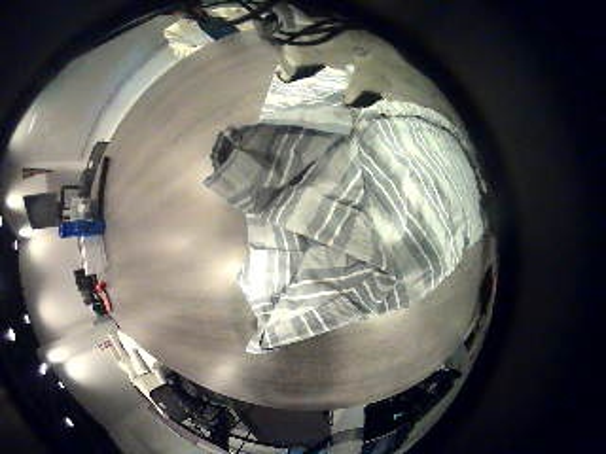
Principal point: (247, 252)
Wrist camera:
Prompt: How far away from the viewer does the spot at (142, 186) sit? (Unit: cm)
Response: roughly 27.8 centimeters

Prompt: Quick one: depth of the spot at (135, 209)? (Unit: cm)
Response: roughly 30.1 centimeters

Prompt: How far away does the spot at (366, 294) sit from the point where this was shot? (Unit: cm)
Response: roughly 9.9 centimeters

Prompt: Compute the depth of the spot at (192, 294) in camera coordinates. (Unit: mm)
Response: roughly 246 millimeters

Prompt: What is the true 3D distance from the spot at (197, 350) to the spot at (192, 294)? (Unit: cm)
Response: roughly 15.1 centimeters

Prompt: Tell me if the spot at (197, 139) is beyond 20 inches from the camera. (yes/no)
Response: no

